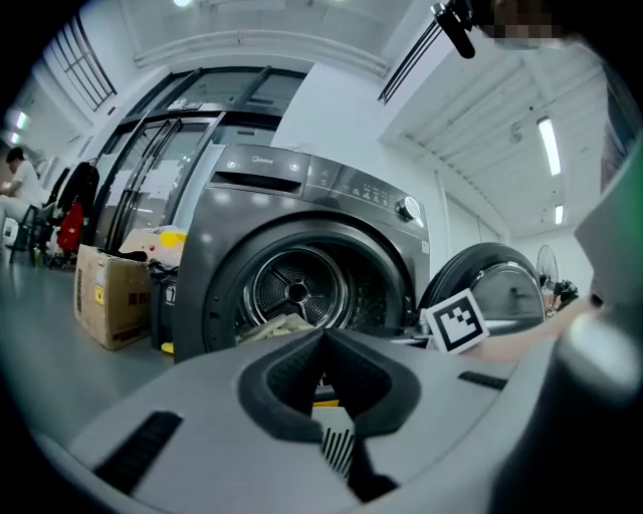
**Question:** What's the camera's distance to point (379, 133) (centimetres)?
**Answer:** About 157 centimeters

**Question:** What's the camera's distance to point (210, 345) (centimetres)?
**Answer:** About 22 centimeters

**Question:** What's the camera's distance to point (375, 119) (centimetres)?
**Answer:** About 164 centimeters

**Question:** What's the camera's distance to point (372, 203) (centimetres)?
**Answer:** About 34 centimeters

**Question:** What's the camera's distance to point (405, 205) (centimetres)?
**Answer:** About 36 centimeters

